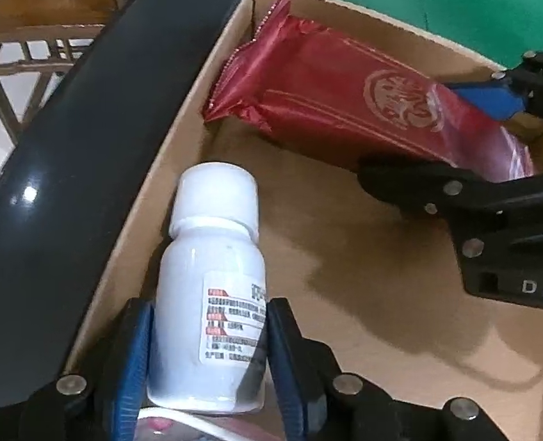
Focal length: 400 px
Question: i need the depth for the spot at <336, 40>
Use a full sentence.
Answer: The spot at <336, 40> sits 175mm from the camera.

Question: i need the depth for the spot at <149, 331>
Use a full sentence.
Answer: The spot at <149, 331> sits 104mm from the camera.

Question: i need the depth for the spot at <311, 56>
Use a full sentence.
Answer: The spot at <311, 56> sits 166mm from the camera.

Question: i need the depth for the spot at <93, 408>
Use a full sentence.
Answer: The spot at <93, 408> sits 68mm from the camera.

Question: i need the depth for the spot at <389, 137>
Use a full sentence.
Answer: The spot at <389, 137> sits 146mm from the camera.

